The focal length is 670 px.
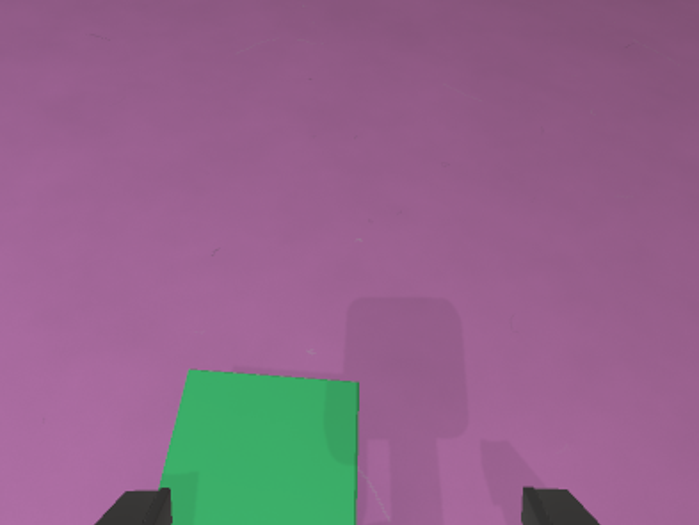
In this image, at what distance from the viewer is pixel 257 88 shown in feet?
1.293

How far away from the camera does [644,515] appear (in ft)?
0.738

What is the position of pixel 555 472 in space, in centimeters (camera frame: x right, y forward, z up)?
(7.0, 23.3, -7.1)

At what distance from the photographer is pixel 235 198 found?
1.052ft

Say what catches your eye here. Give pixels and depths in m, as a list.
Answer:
- cube (260,499): 0.166 m

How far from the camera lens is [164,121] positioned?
36.1 cm

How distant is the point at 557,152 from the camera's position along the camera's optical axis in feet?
1.225

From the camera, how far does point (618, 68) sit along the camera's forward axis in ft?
1.488

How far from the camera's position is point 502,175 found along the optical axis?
1.159ft

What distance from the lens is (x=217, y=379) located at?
18.9 centimetres
